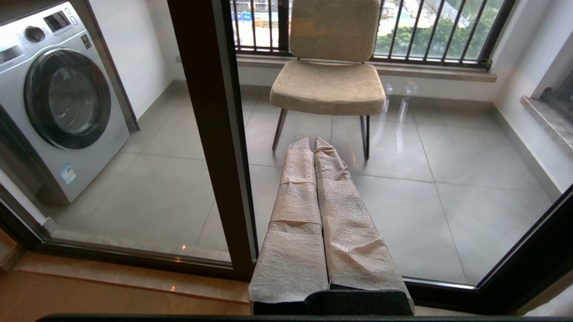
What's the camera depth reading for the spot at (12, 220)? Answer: about 106.1 centimetres
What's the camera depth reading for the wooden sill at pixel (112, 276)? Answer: about 114.3 centimetres
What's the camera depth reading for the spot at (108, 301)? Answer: about 108.4 centimetres
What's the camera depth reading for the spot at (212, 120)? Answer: about 62.2 centimetres
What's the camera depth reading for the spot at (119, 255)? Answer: about 116.7 centimetres
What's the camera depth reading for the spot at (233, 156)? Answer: about 68.6 centimetres
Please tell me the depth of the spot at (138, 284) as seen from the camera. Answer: about 112.7 centimetres
